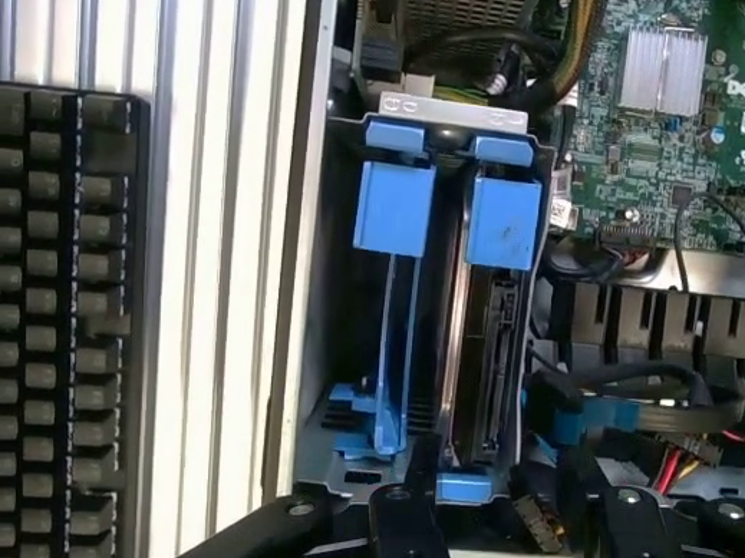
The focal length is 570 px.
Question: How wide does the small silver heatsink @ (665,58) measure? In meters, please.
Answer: 0.043

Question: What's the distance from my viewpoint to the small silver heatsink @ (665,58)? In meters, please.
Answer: 0.303

